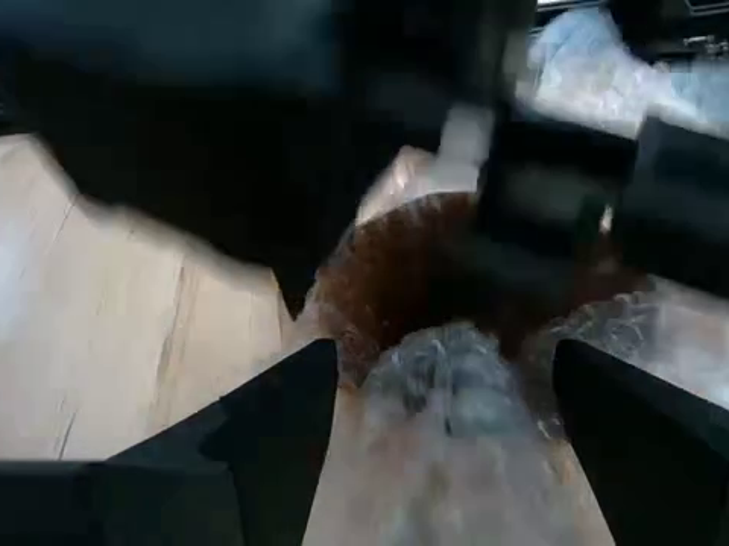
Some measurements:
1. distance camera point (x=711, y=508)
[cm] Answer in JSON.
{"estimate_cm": 5.7}
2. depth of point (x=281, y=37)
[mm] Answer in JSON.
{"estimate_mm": 63}
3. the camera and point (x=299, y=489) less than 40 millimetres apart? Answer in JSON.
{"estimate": false}
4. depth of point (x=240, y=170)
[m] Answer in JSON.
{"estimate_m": 0.076}
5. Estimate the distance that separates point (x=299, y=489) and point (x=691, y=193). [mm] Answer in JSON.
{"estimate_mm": 90}
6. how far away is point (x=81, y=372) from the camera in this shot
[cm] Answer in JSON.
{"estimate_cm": 23.9}
